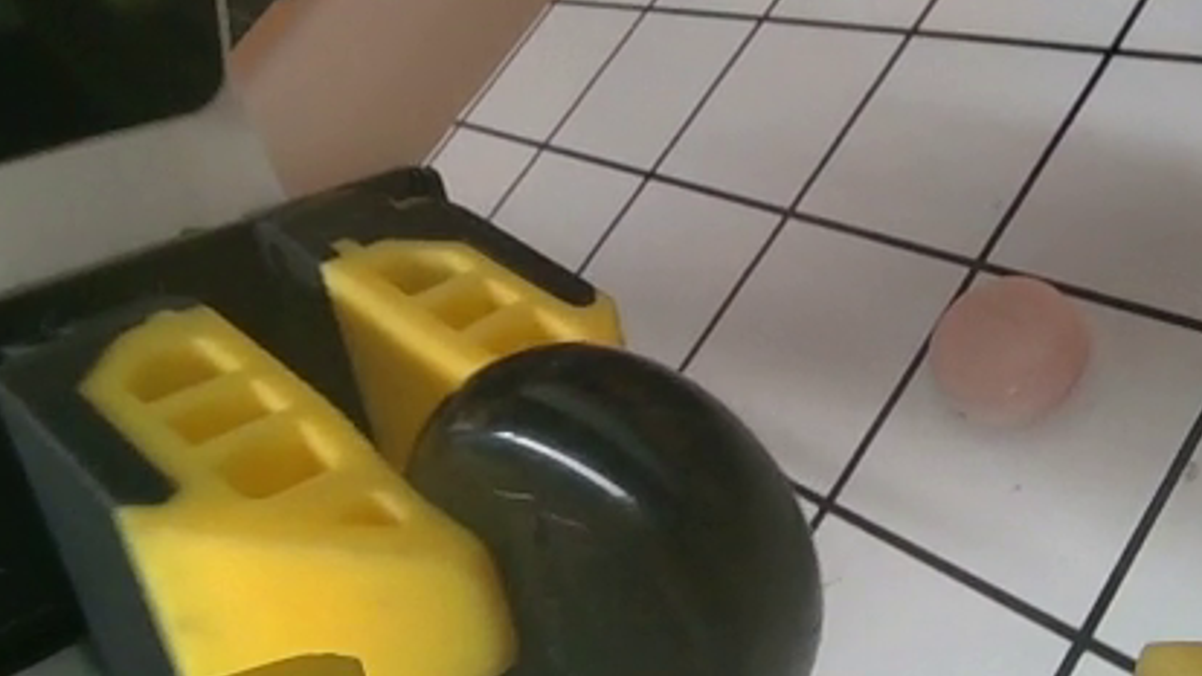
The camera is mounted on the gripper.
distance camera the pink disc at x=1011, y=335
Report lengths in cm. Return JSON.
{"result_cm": 35.9}
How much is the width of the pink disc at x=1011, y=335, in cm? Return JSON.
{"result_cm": 4.8}
